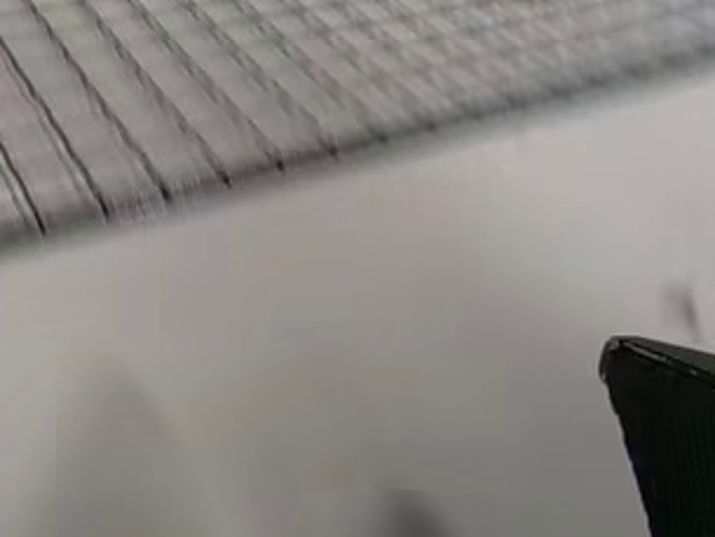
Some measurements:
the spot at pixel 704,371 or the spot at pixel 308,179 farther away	spot at pixel 308,179
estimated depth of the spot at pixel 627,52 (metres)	0.241
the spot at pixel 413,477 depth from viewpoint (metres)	0.129
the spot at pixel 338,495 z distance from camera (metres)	0.125
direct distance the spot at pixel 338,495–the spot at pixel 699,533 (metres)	0.051
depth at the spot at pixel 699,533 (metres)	0.086
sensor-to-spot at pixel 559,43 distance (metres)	0.240
